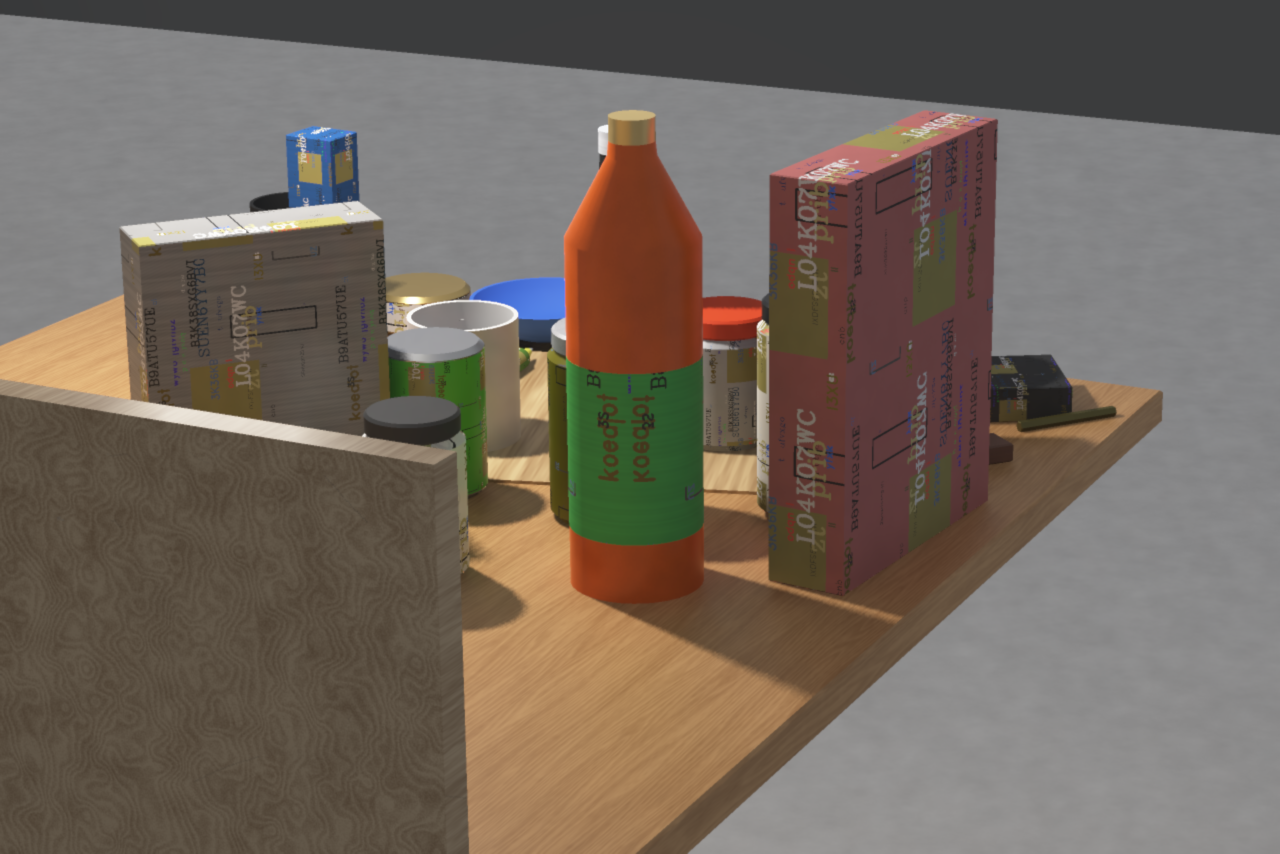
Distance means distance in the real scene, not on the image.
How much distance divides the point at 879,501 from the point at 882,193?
208 mm

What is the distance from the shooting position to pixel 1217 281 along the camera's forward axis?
5.642 meters

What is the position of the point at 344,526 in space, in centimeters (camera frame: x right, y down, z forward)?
(-13.4, 4.5, 139.5)

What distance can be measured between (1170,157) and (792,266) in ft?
15.655

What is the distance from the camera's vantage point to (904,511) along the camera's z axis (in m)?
2.045

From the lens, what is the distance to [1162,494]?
454.5cm

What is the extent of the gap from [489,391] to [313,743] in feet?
2.723

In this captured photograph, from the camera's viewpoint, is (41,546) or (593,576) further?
(593,576)

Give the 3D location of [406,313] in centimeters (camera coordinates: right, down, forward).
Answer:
(-19.3, -9.4, 254.2)

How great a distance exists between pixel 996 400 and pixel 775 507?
37.6cm

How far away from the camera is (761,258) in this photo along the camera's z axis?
582.8 centimetres

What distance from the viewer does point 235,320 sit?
2062 mm

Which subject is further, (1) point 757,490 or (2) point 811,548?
(1) point 757,490

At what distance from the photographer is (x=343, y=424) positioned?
6.937 ft

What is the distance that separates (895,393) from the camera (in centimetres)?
200.5

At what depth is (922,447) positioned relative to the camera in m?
2.052

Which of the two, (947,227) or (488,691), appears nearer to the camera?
(488,691)

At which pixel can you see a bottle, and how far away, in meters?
(634, 378), 1.932 meters
